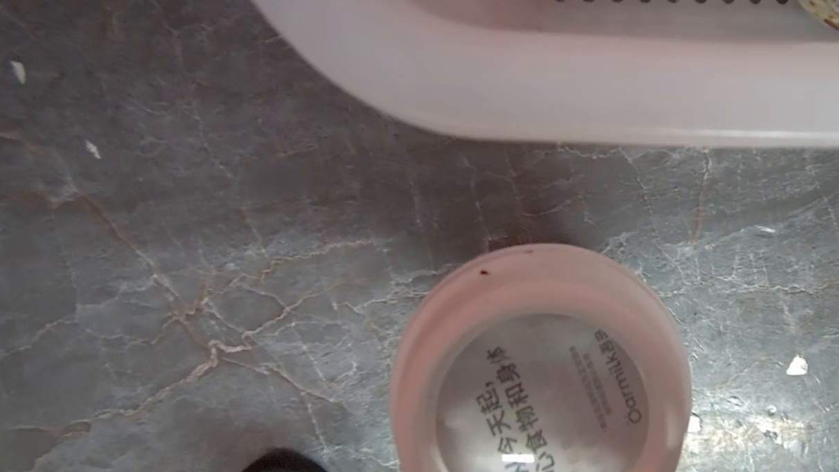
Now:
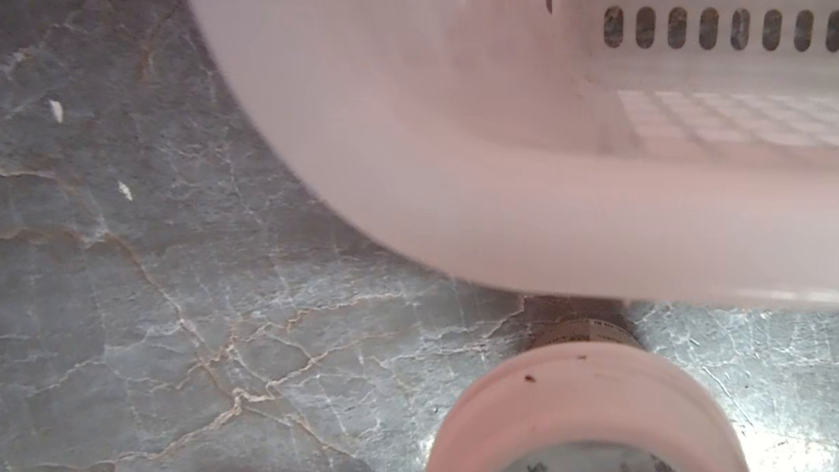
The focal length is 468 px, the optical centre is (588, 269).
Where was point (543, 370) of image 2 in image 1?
[495, 264]
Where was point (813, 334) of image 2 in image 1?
[752, 262]
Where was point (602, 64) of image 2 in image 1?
[550, 17]
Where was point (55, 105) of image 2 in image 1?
[17, 65]
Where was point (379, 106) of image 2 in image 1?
out of view
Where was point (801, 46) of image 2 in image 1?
out of view
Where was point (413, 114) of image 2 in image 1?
out of view
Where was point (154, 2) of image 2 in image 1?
out of view
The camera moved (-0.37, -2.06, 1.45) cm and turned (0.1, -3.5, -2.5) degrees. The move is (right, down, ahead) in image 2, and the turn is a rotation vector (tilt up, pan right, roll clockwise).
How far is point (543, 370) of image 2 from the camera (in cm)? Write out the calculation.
In image 1: (495, 264)
Lens distortion: small
Corrected for the turn = (495, 264) rotated by (-0.1, 3.5, 2.5) degrees = (525, 261)
Shift in y = 261 − 370 = -109 px
Pixels from centre = 261 − 269 = -8 px
Depth = (focal length × move down − pixels from centre × move ahead) / shift = (468 × (-2.06) − (-8) × 1.45) / (-109) = (-964.08 − (-11.6)) / (-109) = -952.48 / (-109) = 8.7 cm
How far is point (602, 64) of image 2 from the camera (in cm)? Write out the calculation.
In image 1: (550, 17)
Lens distortion: small, but non-square pixels can throw off triangulation
Depth by eye ≈ 14.2 cm
